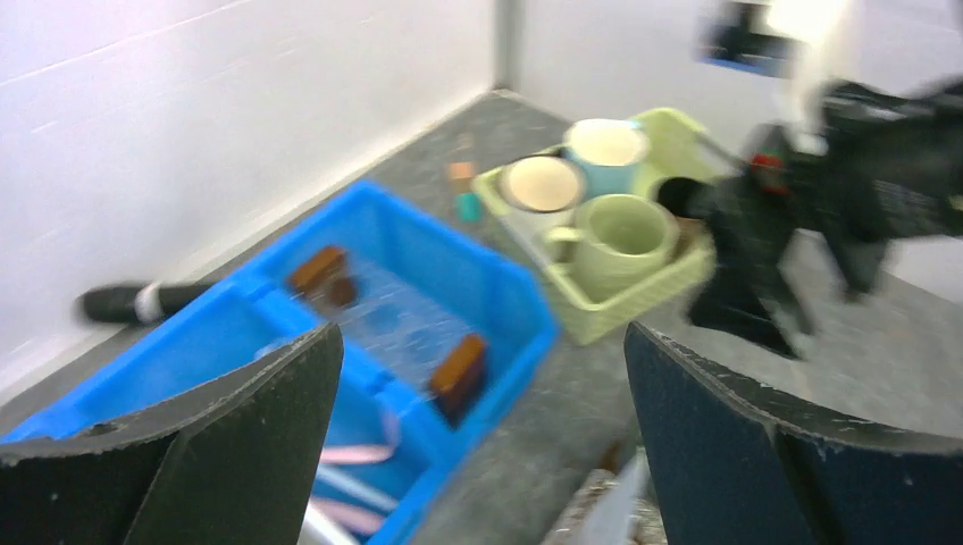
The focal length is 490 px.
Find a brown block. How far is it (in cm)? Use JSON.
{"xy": [455, 383], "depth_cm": 39.3}
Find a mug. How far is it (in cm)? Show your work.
Location: (624, 235)
Edges: (587, 202), (644, 277)
Apparent size = √((644 − 587)² + (277 − 202)²) = 94 px
Actual size ≈ 9.7 cm
Depth = focal length × actual size ÷ apparent size = 490 × 9.7 ÷ 94 = 50.6 cm
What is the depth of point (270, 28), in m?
0.50
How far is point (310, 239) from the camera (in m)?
0.46
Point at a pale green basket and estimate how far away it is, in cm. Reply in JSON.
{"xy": [589, 318], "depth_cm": 44.6}
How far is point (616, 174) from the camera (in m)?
0.52
